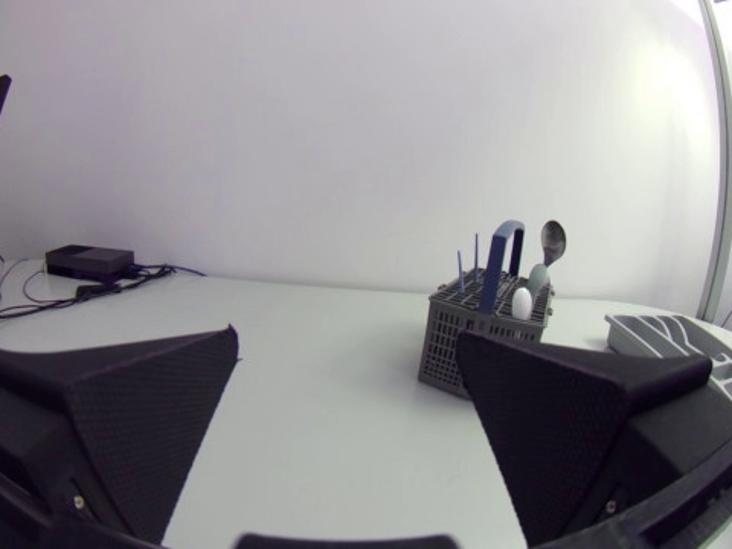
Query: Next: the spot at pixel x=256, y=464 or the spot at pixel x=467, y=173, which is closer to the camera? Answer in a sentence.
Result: Of the spot at pixel x=256, y=464 and the spot at pixel x=467, y=173, the shallower in depth is the spot at pixel x=256, y=464.
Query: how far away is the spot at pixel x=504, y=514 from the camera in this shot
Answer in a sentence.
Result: The spot at pixel x=504, y=514 lies at roughly 9.0 inches from the camera.
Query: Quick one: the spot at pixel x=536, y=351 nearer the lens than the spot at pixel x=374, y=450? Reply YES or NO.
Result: YES.
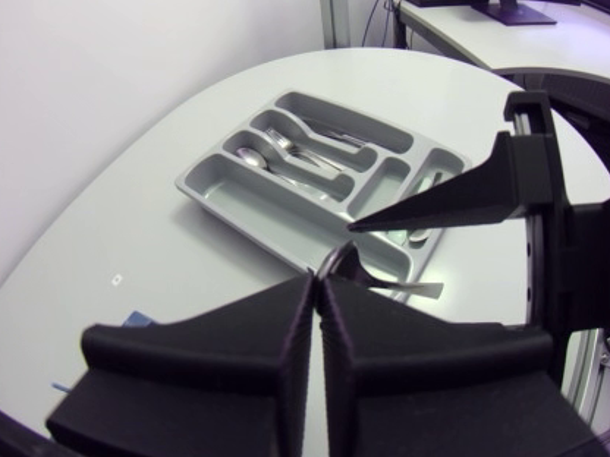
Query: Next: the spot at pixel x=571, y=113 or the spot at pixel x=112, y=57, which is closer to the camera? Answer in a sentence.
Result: Of the spot at pixel x=571, y=113 and the spot at pixel x=112, y=57, the shallower in depth is the spot at pixel x=112, y=57.
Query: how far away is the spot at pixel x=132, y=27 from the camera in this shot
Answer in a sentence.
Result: The spot at pixel x=132, y=27 lies at roughly 20.9 inches from the camera.
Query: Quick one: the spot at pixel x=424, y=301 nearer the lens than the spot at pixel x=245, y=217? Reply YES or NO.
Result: YES.
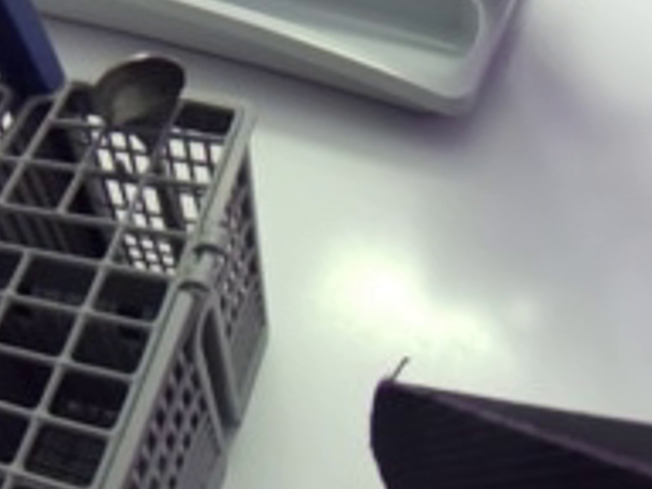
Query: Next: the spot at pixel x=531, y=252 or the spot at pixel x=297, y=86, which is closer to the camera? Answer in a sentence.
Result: Of the spot at pixel x=531, y=252 and the spot at pixel x=297, y=86, the shallower in depth is the spot at pixel x=531, y=252.
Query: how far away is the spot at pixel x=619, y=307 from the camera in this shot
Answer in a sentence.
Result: The spot at pixel x=619, y=307 lies at roughly 12.5 inches from the camera.
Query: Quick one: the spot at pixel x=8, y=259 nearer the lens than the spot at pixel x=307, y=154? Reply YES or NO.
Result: YES.
